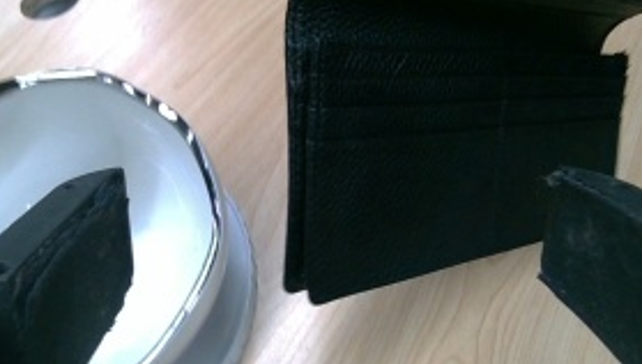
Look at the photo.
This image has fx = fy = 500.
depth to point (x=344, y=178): 16 centimetres
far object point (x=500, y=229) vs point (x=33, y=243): point (x=500, y=229)
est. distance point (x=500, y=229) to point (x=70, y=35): 32 centimetres
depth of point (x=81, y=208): 8 centimetres
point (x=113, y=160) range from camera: 24 centimetres
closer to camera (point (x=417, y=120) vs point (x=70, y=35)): point (x=417, y=120)
